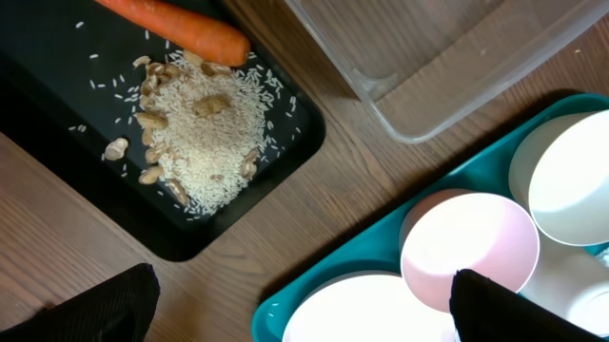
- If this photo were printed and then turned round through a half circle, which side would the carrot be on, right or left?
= right
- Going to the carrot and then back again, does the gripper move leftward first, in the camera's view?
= yes
